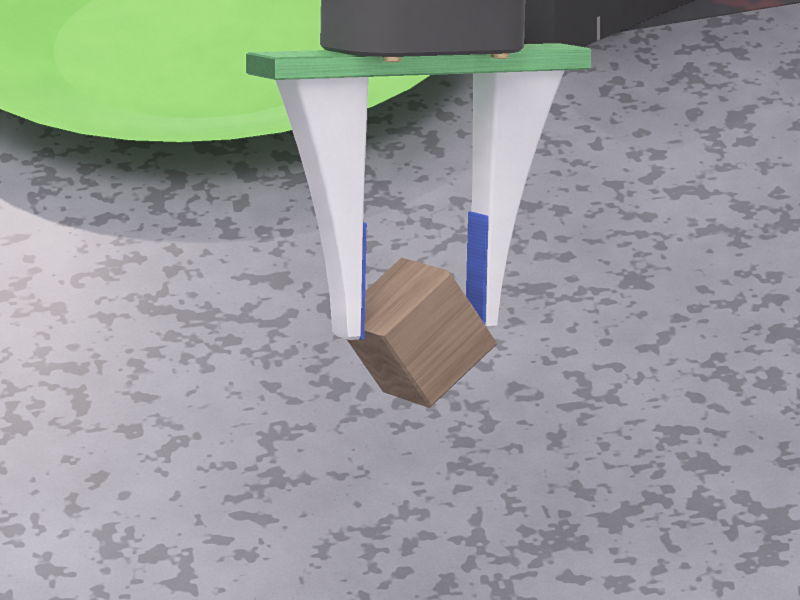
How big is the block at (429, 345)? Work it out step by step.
Actual span ≈ 3.6 cm
Opposite edges: (372, 285), (460, 378)
Apparent span = √((460 - 372)² + (378 - 285)²) = 128 px
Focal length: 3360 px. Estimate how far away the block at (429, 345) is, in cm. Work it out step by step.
Distance = focal length × actual span / apparent span = 3360 × 3.6 / 128 = 94.5 cm
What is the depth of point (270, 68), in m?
0.889
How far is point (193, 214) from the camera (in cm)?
124.9
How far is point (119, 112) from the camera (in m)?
1.302
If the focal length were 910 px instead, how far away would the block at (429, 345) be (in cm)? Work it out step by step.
Distance = focal length × actual span / apparent span = 910 × 3.6 / 128 = 25.6 cm
